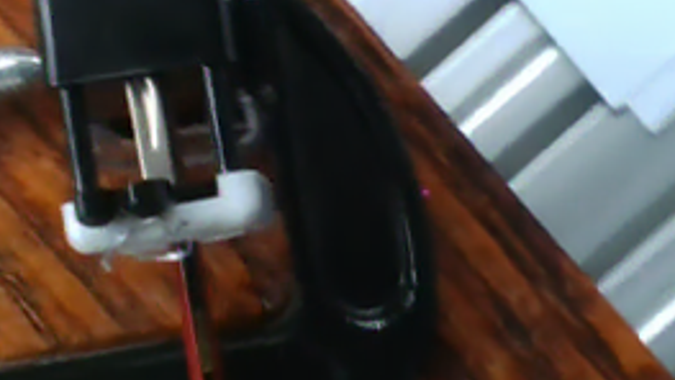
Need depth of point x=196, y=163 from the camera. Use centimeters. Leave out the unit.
27.6
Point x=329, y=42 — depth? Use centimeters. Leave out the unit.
32.2
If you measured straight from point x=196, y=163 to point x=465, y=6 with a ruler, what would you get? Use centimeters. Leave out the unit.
10.9
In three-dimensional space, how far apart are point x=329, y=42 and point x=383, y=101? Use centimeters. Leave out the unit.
2.9
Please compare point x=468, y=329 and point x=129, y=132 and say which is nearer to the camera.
point x=129, y=132
